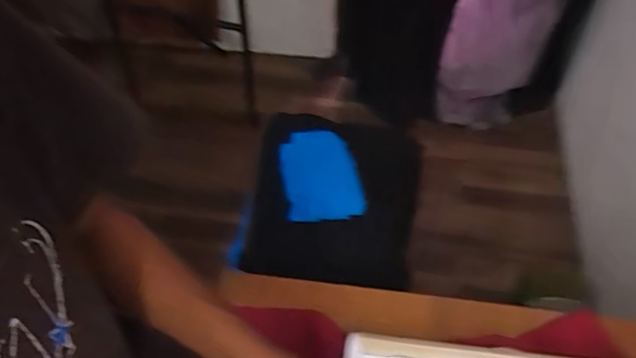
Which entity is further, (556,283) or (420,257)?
(420,257)

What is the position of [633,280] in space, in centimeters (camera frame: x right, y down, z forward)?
(112.2, 36.2, 182.2)

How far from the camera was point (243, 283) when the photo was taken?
0.86 metres

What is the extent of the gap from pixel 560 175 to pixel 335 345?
4.628ft

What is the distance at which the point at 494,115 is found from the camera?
2027 millimetres

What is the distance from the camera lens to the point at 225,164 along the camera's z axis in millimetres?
2149

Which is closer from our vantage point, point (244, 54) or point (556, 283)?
point (556, 283)

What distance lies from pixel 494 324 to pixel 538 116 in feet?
4.59

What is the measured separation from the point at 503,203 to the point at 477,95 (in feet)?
1.50

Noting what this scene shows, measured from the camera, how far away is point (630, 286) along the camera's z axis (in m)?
1.82

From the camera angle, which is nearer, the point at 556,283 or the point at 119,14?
the point at 556,283

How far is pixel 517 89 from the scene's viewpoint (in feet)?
6.65

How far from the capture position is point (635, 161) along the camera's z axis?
1.76m

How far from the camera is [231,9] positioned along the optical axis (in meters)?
1.71

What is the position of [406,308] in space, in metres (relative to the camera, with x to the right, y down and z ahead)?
(0.146, 0.214, 0.843)

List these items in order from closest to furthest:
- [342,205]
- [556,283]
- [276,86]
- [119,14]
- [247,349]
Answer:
[247,349]
[342,205]
[556,283]
[119,14]
[276,86]

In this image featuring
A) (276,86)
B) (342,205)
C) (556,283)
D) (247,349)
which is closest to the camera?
(247,349)

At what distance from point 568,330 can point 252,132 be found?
1551mm

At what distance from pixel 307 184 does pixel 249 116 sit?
3.324 ft

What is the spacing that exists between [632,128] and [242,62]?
4.944 ft

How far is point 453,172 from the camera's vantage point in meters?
1.95

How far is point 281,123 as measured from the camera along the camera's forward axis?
128.2 cm

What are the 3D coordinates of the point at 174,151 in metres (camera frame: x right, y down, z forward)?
(-0.608, -0.118, 2.167)
